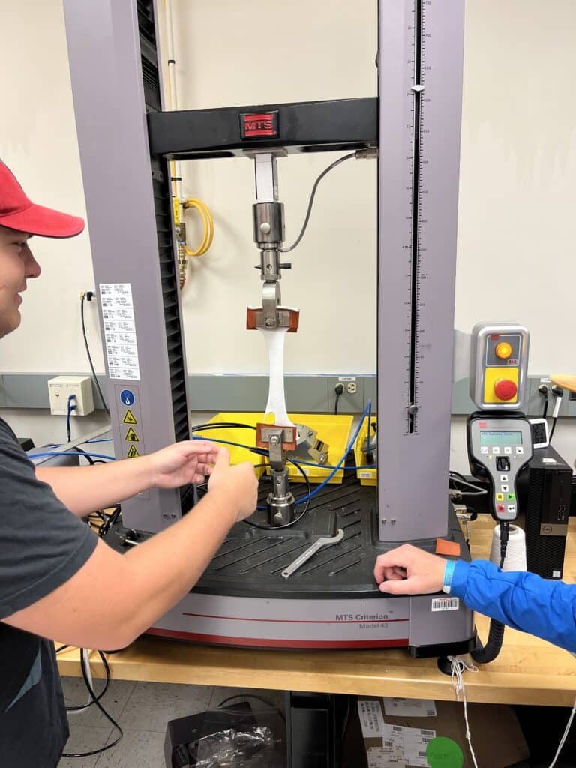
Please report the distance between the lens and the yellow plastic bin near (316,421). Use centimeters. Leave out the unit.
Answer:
189.3
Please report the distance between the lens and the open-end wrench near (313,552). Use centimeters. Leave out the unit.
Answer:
123.0
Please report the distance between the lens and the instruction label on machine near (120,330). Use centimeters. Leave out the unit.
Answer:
124.2
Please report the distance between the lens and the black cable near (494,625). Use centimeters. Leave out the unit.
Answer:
114.8
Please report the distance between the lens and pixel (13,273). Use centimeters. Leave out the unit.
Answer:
90.3
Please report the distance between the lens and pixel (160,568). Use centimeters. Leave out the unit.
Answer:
90.4
